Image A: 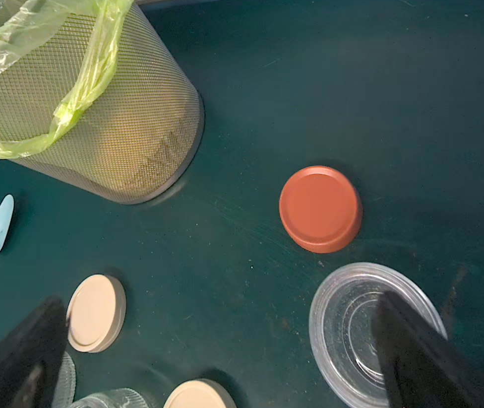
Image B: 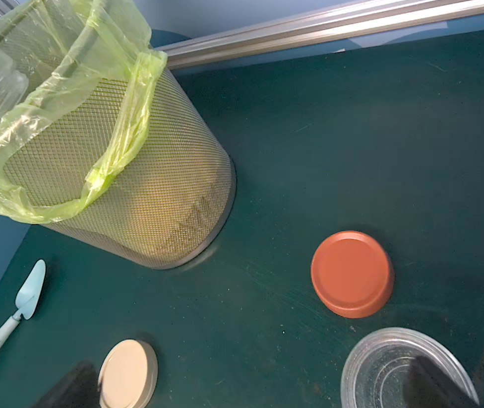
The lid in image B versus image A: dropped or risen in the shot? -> Dropped
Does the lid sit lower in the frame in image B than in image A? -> Yes
